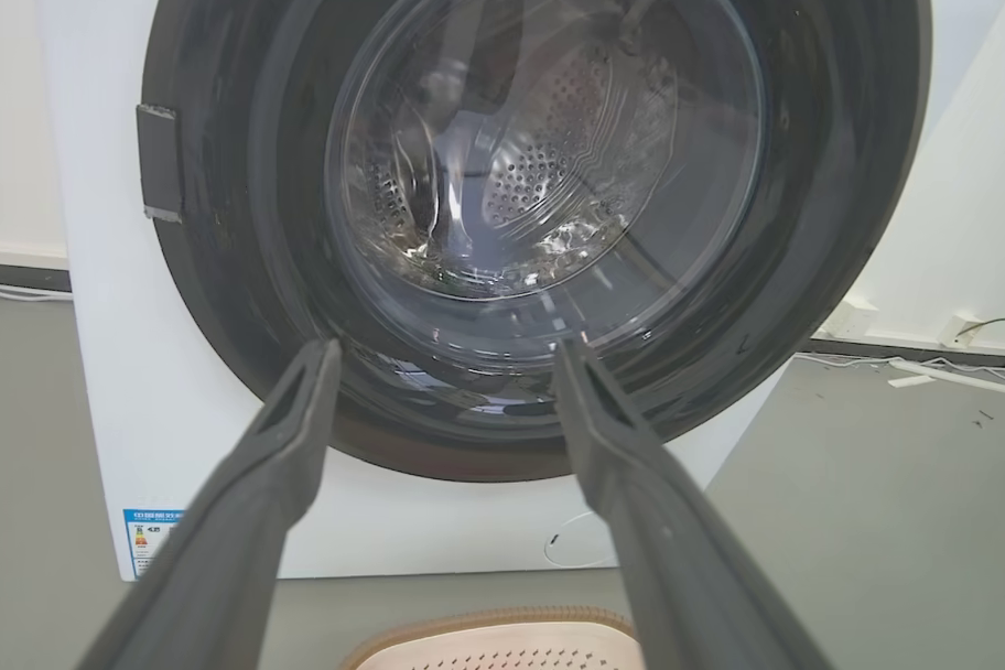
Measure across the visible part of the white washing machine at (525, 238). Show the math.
Actual span: about 53.2 cm
Endpoints: (68, 238), (876, 238)
Apparent span = 876 - 68 = 808 px
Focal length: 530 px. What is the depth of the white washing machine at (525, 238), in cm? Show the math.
Depth = focal length * actual span / apparent span = 530 * 53.2 / 808 = 34.9 cm
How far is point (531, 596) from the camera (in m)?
0.572
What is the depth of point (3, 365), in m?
0.721
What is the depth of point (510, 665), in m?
0.444
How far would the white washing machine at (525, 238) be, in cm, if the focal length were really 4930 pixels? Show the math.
Depth = focal length * actual span / apparent span = 4930 * 53.2 / 808 = 324.6 cm
